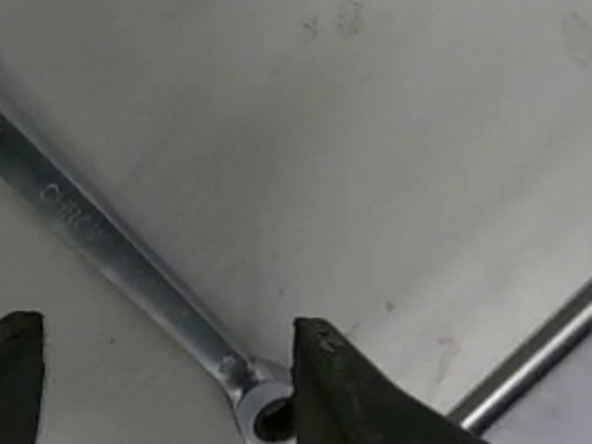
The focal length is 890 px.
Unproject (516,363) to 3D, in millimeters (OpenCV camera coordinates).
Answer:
(54, 35, 226)

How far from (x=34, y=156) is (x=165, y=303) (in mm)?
42

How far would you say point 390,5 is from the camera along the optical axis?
0.16 metres

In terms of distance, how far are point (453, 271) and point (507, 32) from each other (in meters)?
0.05

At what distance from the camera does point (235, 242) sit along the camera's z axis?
0.17 metres

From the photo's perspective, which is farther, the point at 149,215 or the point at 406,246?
the point at 406,246

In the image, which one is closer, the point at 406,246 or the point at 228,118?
the point at 228,118

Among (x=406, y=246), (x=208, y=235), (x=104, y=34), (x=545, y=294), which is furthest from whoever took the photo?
(x=545, y=294)

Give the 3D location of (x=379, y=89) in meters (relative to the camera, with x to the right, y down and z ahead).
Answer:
(0.015, -0.025, 0.172)

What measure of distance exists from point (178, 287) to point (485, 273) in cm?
7.4

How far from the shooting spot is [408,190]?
0.19m

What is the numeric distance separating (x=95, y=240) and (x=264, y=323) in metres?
0.04

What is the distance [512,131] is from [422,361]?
0.06 metres

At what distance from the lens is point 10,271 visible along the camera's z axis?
0.518 ft

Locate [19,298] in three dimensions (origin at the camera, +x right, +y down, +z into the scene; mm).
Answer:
(-52, 14, 161)

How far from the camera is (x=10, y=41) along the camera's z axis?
139 mm

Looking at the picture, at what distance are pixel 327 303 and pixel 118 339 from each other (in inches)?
1.82

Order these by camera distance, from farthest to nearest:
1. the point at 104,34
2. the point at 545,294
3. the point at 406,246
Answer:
the point at 545,294
the point at 406,246
the point at 104,34

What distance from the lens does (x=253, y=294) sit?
18.3 cm

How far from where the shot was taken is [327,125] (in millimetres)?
171

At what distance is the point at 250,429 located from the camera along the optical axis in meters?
0.20

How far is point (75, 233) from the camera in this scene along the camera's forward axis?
0.16 meters
